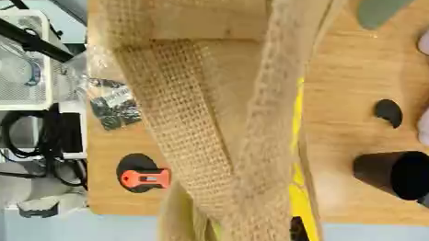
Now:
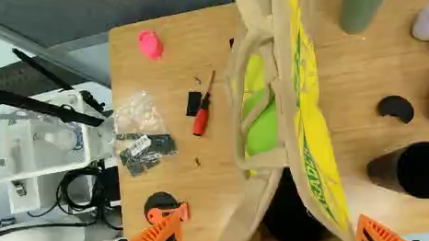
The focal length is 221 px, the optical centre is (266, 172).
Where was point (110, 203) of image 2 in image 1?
[63, 155]
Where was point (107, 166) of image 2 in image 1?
[62, 110]
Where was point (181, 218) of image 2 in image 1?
[162, 185]
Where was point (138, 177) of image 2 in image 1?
[113, 132]
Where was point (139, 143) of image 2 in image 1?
[118, 94]
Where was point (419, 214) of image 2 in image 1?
[385, 209]
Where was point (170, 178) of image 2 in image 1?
[152, 140]
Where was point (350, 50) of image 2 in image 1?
[360, 45]
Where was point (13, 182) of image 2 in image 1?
out of view
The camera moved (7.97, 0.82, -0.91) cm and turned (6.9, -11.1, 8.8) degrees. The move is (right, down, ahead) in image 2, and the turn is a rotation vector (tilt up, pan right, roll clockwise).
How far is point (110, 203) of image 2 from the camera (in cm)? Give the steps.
Match in image 1: (63, 155)
Lens distortion: small
Without the rotation = (63, 155) rotated by (-6.9, 11.1, -8.8) degrees = (131, 206)
Parallax in x = 131 - 110 = 21 px
Pixels from centre = 131 - 266 = -135 px
Depth = (focal length * move right - pixels from centre * move ahead) / parallax = (221 * 7.97 - (-135) * (-0.91)) / 21 = (1761.37 - 122.85) / 21 = 1638.52 / 21 = 78.0 cm
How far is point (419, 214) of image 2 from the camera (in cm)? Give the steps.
Match in image 1: (385, 209)
Lens distortion: small
Without the rotation = (385, 209) rotated by (-6.9, 11.1, -8.8) degrees = (459, 219)
Parallax in x = 459 - 419 = 40 px
Pixels from centre = 459 - 266 = 193 px
Depth = (focal length * move right - pixels from centre * move ahead) / parallax = (221 * 7.97 - 193 * (-0.91)) / 40 = (1761.37 - (-175.63)) / 40 = 1937 / 40 = 48.4 cm
